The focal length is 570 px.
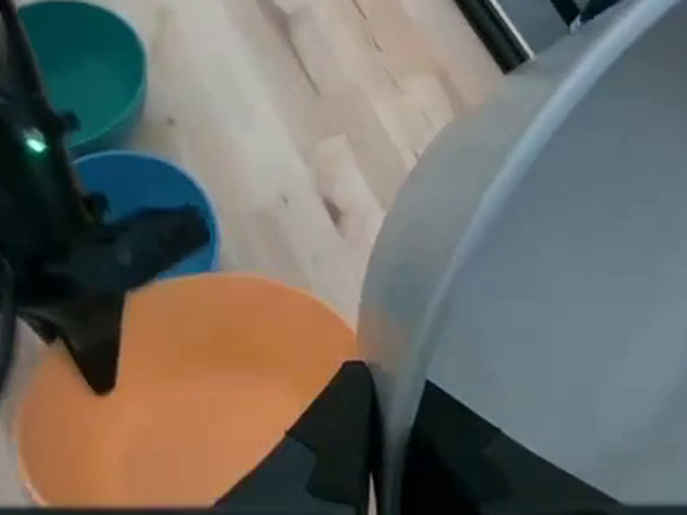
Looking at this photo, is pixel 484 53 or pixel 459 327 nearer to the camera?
pixel 459 327

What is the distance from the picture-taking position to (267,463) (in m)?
0.065

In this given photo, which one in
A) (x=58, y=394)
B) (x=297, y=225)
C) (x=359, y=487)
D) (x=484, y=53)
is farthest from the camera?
(x=484, y=53)

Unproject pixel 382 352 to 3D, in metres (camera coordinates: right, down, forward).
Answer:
(0.006, 0.015, 0.093)

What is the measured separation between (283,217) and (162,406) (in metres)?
0.207

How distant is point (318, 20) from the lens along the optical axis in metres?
0.588

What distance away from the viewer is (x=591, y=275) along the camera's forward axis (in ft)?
0.464

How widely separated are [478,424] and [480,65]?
1.853 ft

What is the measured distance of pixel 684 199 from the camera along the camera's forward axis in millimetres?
142

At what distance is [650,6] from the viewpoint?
0.072 m

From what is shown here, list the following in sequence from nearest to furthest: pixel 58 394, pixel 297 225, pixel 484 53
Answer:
pixel 58 394
pixel 297 225
pixel 484 53

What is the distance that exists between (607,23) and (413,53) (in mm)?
537

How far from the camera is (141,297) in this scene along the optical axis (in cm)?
32.2

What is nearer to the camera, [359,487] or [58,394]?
[359,487]

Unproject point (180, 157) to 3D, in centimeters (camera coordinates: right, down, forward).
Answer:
(-14.8, -9.0, 51.1)

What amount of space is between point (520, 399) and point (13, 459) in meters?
0.405

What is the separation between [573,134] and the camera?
123 millimetres

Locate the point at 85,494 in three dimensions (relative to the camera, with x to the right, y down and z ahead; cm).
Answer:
(-14.4, 13.2, 30.4)

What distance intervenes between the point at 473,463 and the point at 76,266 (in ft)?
0.680

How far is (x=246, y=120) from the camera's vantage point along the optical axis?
1.750ft

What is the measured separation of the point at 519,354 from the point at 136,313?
0.814 ft

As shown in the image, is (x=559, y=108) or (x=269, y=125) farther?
(x=269, y=125)

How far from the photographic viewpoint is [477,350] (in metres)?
0.131
